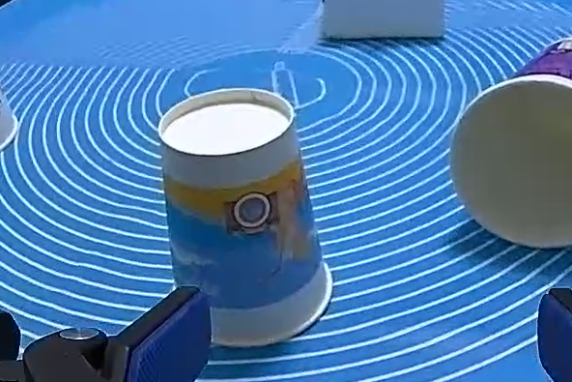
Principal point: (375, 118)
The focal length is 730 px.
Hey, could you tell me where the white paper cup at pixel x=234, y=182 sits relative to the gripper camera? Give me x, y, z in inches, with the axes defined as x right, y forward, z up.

(-2.0, 9.8, -0.6)

